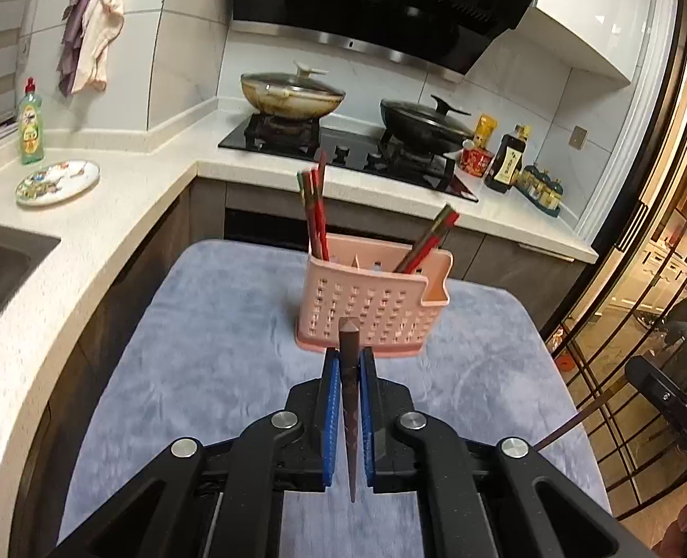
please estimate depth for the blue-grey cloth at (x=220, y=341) The camera is 40.6 cm from the blue-grey cloth at (x=220, y=341).
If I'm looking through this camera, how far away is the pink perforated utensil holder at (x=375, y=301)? The depth is 38.1 cm.
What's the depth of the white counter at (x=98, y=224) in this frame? Roughly 41.4 cm from the viewpoint.
